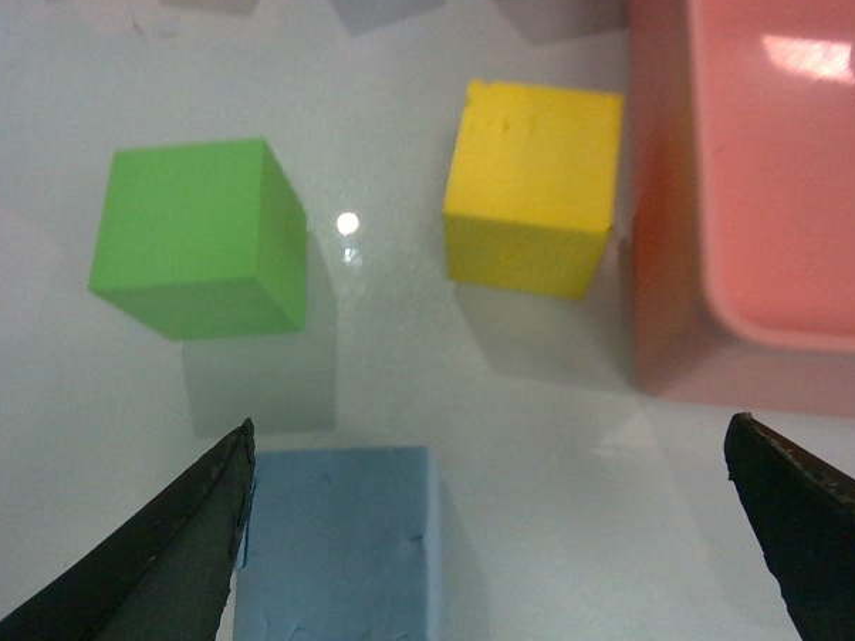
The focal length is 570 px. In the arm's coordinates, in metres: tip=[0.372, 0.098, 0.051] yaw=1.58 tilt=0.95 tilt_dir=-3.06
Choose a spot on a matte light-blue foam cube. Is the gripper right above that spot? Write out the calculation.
Matte light-blue foam cube: at (338, 547)
Going straight down, the gripper lands at: (469, 505)
Gap right in the image: about -0.037 m
Gap up in the image: about -0.018 m
Image right, in the arm's axes = (cos(yaw), sin(yaw)) = (cos(1.58), sin(1.58)) = (-0.009, 1.000)
Image up, in the arm's axes = (-sin(yaw), cos(yaw)) = (-1.000, -0.009)
Move = gap right * image right + gap up * image up = -0.037 * (-0.009, 1.000) + (-0.018) * (-1.000, -0.009) = (0.018, -0.037) m
Target = tip + move = (0.372, 0.098) + (0.018, -0.037) = (0.390, 0.061) m
Length of the move = sqrt(0.018^2 + (-0.037)^2) = 0.041 m
Lined up (within 0.02 m)? 0.041 >= 0.02, so no
